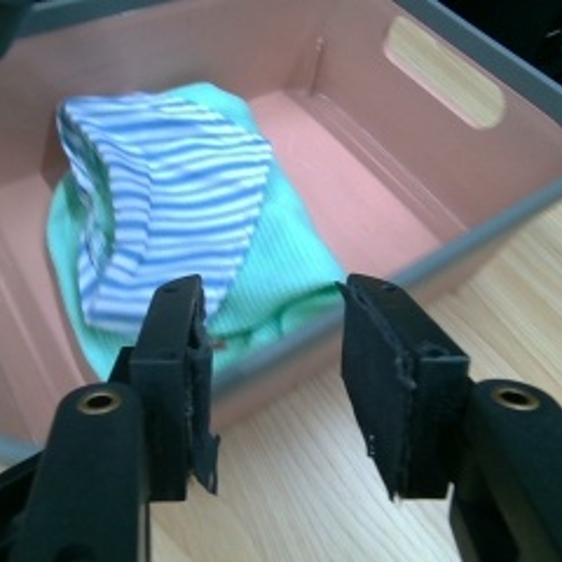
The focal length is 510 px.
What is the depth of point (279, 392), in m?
0.219
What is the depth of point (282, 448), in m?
0.216
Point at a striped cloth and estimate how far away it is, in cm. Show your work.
Position in the image: (167, 165)
Edges: (86, 217), (262, 195)
Span in the image = sqrt((262 - 86)**2 + (217 - 195)**2) = 177 px
Physical span ~ 8.3 cm
Distance = focal length * physical span / span in the image = 510 * 8.3 / 177 = 23.9 cm
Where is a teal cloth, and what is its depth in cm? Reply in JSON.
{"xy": [282, 293], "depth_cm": 21.4}
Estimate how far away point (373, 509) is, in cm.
20.5
